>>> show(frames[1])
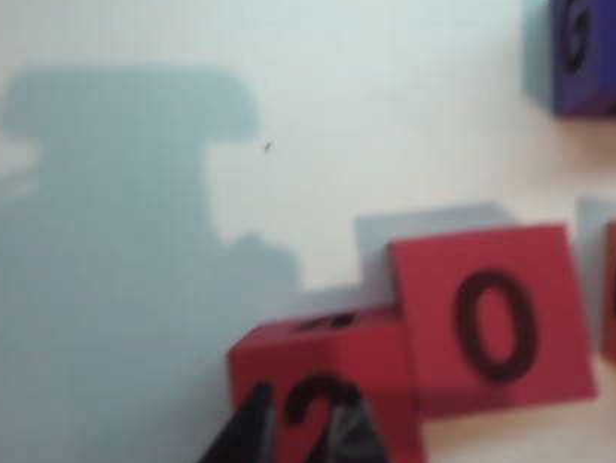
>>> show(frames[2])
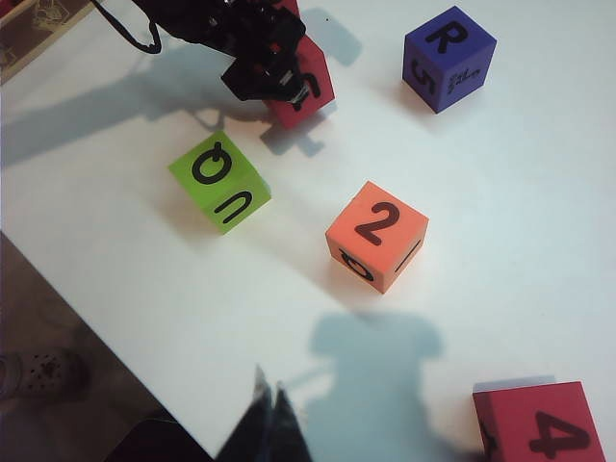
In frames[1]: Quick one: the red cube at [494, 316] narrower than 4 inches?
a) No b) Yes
b
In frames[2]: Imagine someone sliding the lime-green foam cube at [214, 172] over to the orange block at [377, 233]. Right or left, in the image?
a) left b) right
b
